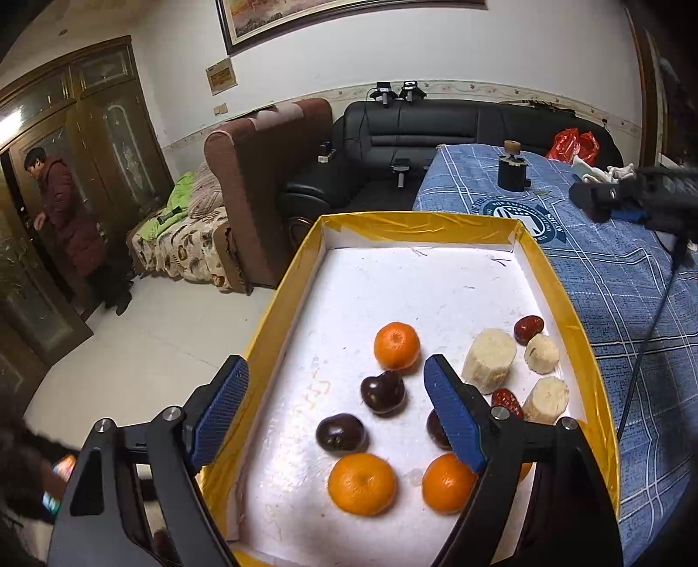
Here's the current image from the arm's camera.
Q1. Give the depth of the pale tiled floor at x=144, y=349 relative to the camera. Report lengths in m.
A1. The camera is 1.308 m from the pale tiled floor at x=144, y=349.

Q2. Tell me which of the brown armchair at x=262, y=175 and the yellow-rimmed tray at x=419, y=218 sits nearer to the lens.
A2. Looks like the yellow-rimmed tray.

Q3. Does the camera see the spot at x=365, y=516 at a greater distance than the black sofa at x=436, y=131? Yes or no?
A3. no

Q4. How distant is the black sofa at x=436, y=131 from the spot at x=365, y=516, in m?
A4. They're about 1.563 m apart.

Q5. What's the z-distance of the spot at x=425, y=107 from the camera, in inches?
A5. Roughly 47.5 in from the viewpoint.

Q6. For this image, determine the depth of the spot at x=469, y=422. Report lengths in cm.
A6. 6.8 cm from the camera.

